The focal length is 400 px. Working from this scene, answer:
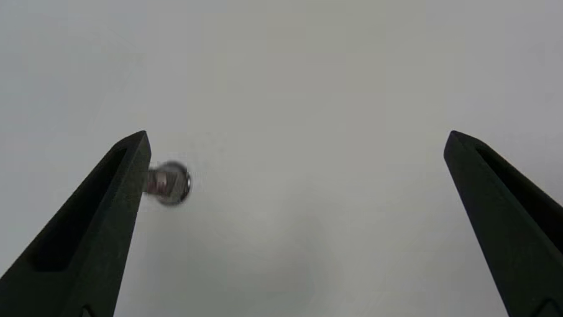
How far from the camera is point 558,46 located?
25.3 centimetres

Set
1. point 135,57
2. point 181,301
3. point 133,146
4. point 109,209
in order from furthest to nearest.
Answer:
1. point 135,57
2. point 181,301
3. point 133,146
4. point 109,209

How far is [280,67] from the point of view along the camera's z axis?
0.306 meters

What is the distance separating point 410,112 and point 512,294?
0.197 meters

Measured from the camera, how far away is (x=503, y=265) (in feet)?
0.308

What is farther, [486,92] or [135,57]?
[135,57]

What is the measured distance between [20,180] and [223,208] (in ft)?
0.696

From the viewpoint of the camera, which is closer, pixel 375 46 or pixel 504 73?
pixel 504 73

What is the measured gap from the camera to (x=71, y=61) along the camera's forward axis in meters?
0.366

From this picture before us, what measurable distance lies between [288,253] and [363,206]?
0.064 m

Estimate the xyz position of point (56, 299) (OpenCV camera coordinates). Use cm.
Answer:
(-3.8, 2.4, 6.7)

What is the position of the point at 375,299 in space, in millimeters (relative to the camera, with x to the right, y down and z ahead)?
(63, 95, 270)

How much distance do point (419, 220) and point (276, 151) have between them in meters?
0.111

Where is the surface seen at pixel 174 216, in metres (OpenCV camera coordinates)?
(-0.086, 0.047, 0.319)

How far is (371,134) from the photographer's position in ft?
0.921

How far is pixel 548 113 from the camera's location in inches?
9.87

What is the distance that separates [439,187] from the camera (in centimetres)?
26.5

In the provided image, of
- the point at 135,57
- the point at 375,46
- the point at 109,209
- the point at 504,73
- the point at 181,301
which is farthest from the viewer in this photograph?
the point at 135,57

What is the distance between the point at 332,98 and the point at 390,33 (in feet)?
0.198

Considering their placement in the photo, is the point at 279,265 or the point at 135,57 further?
the point at 135,57

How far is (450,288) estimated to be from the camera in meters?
0.257

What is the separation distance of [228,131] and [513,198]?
24.3cm

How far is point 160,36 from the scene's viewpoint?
34.0 centimetres
